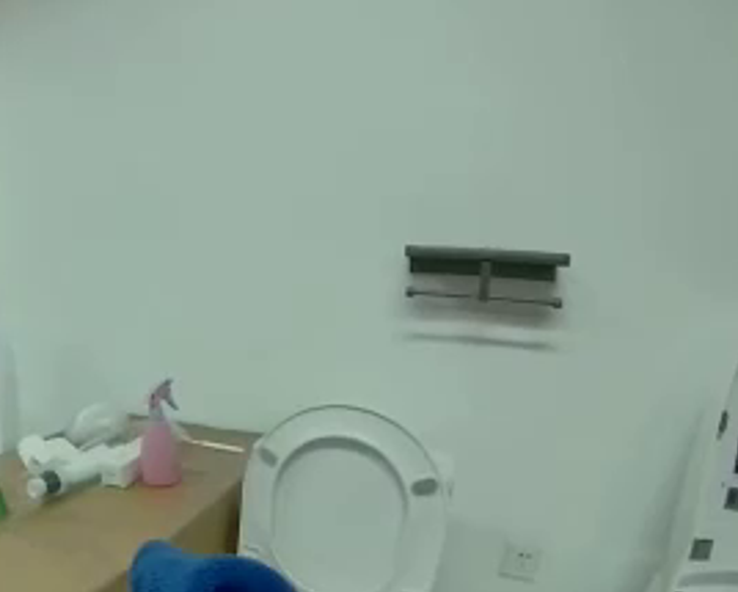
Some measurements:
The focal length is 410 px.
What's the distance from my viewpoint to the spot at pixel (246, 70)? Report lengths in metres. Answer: Around 1.011 meters.
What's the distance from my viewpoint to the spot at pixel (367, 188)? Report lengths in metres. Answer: Around 0.955 meters.
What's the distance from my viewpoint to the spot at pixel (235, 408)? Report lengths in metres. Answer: Around 1.005 meters.
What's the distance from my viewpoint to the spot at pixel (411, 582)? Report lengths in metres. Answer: Around 0.625 meters.
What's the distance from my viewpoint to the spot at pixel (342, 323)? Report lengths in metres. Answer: Around 0.960 meters.
